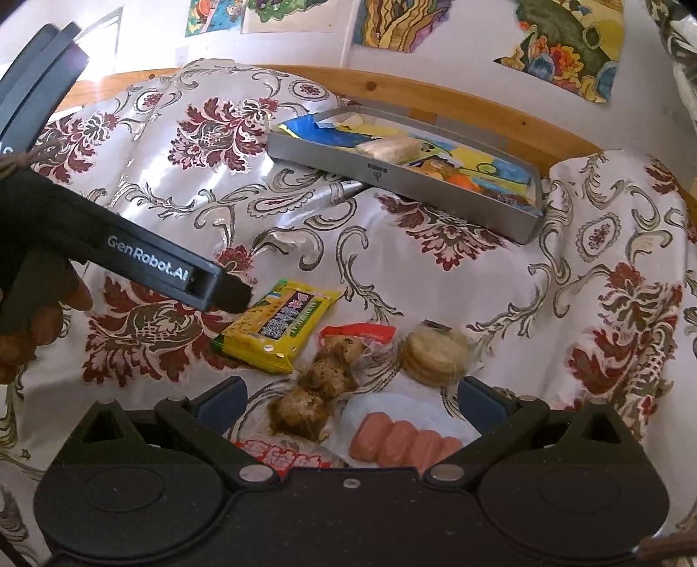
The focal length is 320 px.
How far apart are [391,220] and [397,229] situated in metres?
0.015

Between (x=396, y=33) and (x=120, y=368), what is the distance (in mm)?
696

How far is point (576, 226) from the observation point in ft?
1.004

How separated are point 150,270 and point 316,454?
0.117m

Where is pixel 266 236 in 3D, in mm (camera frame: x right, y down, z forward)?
(-81, -60, 294)

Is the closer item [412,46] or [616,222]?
[616,222]

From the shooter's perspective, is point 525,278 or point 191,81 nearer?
point 525,278

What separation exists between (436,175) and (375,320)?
200 millimetres

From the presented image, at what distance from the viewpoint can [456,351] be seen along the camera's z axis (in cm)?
21.1

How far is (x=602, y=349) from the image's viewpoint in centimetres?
17.7

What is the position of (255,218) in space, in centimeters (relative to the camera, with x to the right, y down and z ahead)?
(-9.6, -8.0, 30.3)

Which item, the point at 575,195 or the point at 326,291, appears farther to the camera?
the point at 575,195

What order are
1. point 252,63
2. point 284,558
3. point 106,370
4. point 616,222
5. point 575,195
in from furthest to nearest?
point 252,63 → point 575,195 → point 616,222 → point 106,370 → point 284,558

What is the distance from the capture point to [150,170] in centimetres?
31.2

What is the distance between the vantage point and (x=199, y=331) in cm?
22.1

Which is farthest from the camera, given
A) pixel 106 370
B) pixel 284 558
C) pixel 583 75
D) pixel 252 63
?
pixel 252 63

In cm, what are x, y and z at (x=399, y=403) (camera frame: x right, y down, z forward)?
(2.9, 6.4, 19.5)

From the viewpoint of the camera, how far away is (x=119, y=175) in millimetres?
331

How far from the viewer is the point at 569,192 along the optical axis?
329 mm

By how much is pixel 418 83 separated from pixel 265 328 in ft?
1.681

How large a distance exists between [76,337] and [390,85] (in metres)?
0.593

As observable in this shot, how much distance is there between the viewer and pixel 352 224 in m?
0.308

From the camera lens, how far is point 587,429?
6.4 cm
